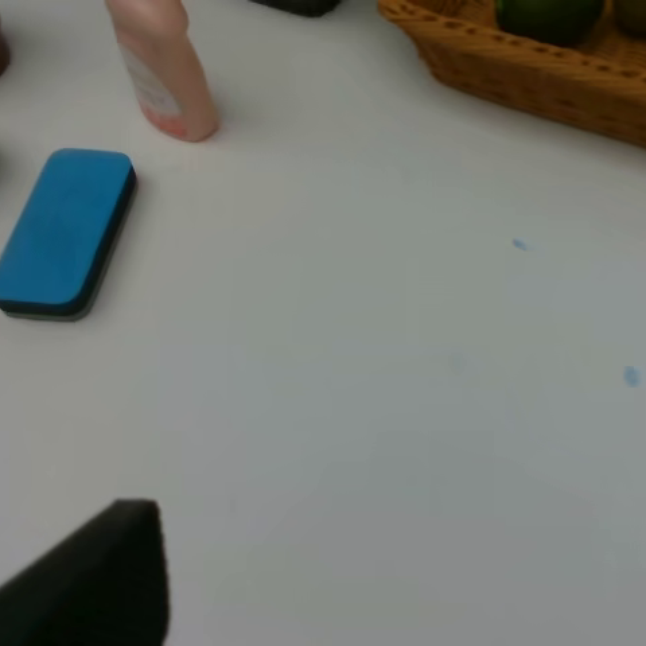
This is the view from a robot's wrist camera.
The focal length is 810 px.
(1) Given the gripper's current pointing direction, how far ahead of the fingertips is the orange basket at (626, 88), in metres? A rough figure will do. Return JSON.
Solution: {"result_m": 0.36}
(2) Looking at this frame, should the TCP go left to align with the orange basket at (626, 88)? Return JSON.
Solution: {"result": false}
